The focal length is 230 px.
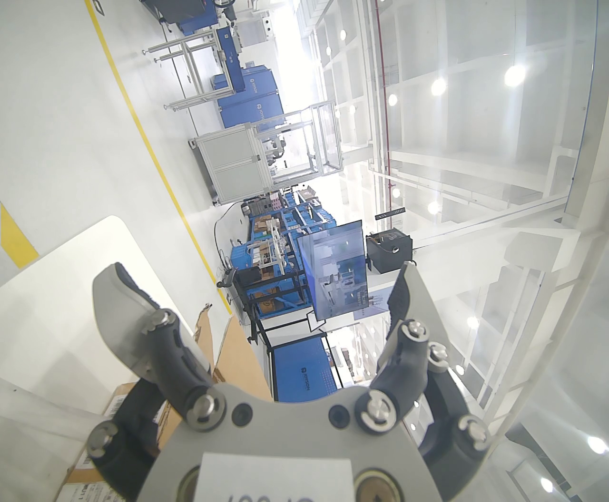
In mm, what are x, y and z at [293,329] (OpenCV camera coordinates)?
(39, 1275, 3872)

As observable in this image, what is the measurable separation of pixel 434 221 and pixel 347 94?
4876 mm

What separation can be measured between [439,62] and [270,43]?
5459 millimetres

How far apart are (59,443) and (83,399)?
0.06m

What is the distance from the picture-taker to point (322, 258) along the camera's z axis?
9.370ft

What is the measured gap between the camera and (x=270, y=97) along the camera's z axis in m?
5.48

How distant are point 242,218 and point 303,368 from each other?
333.0 centimetres

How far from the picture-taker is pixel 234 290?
122.19 inches

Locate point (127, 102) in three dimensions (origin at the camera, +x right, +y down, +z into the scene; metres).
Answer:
(-1.259, -1.172, 1.653)

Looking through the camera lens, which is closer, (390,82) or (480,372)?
(480,372)

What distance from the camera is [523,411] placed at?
4.02 meters

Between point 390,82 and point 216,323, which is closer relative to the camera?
point 216,323

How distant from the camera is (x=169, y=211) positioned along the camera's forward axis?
6.316ft

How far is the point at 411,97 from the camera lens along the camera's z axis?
513.7cm

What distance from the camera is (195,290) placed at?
201.0 centimetres

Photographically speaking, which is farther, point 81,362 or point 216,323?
point 216,323

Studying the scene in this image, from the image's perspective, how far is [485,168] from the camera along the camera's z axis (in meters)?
3.96
